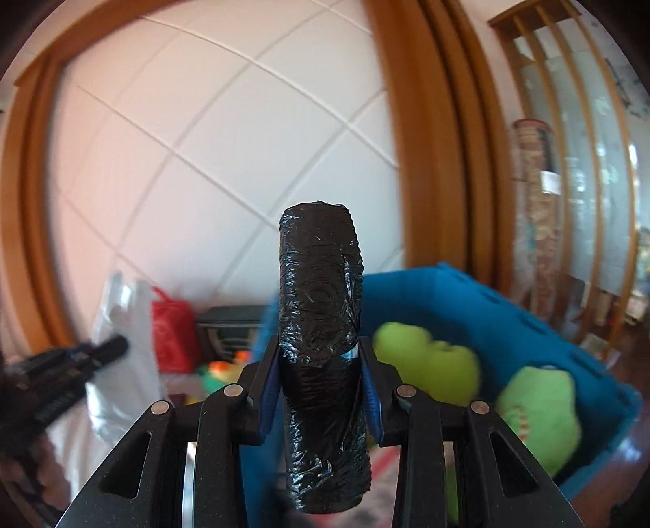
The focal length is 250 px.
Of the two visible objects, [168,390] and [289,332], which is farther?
[168,390]

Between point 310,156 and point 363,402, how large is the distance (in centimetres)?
76.4

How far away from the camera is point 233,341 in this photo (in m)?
0.68

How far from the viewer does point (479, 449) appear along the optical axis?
0.04 m

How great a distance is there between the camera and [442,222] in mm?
710

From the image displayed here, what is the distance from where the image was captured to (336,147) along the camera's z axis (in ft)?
2.37

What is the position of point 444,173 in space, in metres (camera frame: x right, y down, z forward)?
(0.382, -0.317, 0.652)

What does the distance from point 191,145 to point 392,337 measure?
78.9cm

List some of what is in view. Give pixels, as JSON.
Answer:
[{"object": "glove", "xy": [122, 325]}]

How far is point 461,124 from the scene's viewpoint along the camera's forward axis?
62.1 centimetres

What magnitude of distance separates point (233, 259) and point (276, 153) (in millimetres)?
365

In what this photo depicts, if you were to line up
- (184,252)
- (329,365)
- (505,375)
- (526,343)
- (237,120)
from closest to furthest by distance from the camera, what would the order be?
(329,365)
(526,343)
(505,375)
(237,120)
(184,252)

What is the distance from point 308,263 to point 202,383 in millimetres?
711

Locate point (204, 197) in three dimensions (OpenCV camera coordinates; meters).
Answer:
(-0.363, -0.251, 0.707)

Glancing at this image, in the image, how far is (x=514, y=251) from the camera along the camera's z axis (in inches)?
29.56

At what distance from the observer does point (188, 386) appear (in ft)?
2.06

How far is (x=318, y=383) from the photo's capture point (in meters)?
0.09

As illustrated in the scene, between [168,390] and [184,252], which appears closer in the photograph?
[168,390]
